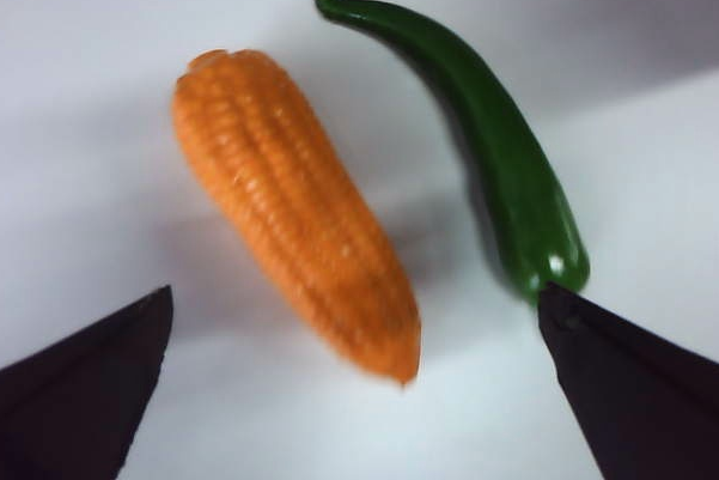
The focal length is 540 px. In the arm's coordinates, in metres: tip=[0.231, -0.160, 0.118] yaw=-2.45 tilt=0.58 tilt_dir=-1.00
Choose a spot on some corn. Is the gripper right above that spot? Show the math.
Corn: at (292, 206)
Where the gripper would land: (348, 305)
Offset right in the image ~ -0.018 m
Offset up in the image ~ 0.032 m
Image right, in the arm's axes = (cos(yaw), sin(yaw)) = (cos(-2.45), sin(-2.45)) = (-0.770, -0.638)
Image up, in the arm's axes = (-sin(yaw), cos(yaw)) = (0.638, -0.770)
Move = offset right * image right + offset up * image up = -0.018 * (-0.770, -0.638) + 0.032 * (0.638, -0.770) = (0.034, -0.013) m
New position = tip + move = (0.231, -0.160) + (0.034, -0.013) = (0.265, -0.173) m
Distance to move = sqrt(0.034**2 + (-0.013)**2) = 0.036 m
Lined up (within 0.02 m)? 0.036 >= 0.02, so no
